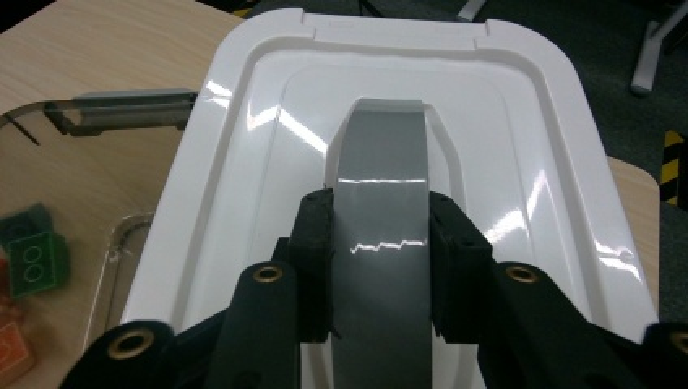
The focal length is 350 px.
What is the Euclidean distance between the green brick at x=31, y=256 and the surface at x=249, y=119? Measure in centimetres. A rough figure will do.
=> 25 centimeters
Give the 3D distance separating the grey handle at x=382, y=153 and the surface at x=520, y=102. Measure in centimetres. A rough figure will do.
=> 10 centimeters
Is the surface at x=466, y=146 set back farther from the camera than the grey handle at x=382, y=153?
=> Yes
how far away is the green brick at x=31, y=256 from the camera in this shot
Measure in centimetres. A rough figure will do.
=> 29 centimeters
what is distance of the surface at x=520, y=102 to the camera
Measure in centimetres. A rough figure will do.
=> 16 centimeters
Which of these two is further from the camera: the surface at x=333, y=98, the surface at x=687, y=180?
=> The surface at x=687, y=180
